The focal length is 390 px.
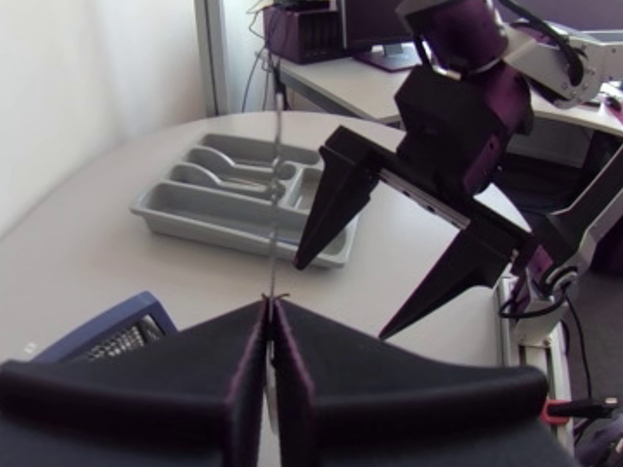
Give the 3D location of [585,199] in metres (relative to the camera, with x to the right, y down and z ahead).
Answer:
(0.333, -0.033, 0.389)

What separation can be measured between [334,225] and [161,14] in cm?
106.5

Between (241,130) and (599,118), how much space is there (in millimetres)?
1287

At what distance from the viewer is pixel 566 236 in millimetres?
383

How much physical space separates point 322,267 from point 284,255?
0.197 feet

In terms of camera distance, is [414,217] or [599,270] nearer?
[414,217]

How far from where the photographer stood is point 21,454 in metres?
0.03

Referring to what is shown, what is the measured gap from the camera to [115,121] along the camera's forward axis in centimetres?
91.7

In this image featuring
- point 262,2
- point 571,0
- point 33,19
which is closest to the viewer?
point 33,19

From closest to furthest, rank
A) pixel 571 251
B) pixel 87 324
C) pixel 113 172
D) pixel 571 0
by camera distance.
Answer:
pixel 87 324 → pixel 571 251 → pixel 113 172 → pixel 571 0

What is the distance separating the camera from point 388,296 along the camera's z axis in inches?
21.47

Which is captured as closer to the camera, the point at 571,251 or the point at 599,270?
the point at 571,251

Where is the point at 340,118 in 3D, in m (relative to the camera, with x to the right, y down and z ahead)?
(0.078, -0.298, 0.990)

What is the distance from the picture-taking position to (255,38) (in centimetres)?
146.0

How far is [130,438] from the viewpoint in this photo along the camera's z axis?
39 mm

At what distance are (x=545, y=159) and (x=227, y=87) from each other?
2083 millimetres

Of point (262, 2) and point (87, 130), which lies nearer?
point (87, 130)

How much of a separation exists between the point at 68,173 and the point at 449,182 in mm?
867

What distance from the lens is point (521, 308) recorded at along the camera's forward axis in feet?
1.45

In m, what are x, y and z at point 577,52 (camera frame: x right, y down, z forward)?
(0.191, -0.120, 0.208)

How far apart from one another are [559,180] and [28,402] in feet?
8.44

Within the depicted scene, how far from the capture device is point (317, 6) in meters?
1.27

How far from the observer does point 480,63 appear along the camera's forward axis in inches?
8.31
